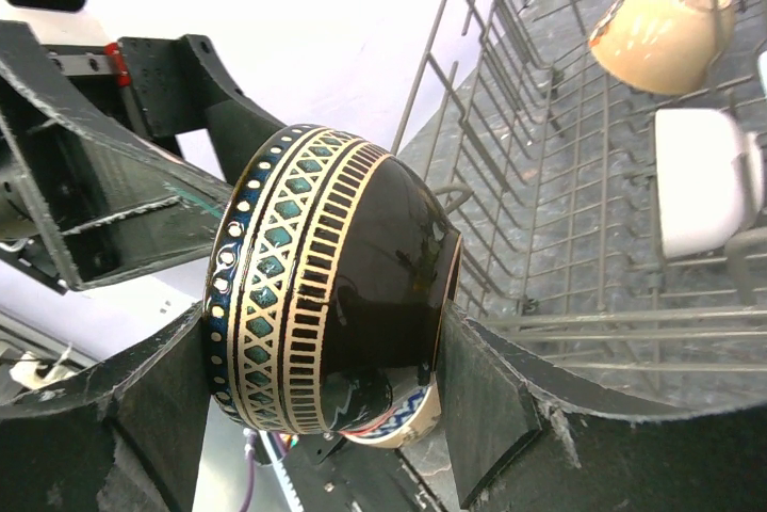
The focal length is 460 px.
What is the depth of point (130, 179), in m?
0.172
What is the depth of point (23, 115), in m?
0.165
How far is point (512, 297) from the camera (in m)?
0.466
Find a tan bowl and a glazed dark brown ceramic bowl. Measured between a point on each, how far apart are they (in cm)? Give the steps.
Tan bowl: at (654, 45), depth: about 39.5 cm
Glazed dark brown ceramic bowl: at (335, 267), depth: about 11.7 cm
Difference across the image: about 33.5 cm
Depth difference = 39.5 - 11.7 = 27.8 cm
Total distance = sqrt(difference across the image^2 + depth difference^2) = sqrt(33.5^2 + 27.8^2) = 43.5 cm
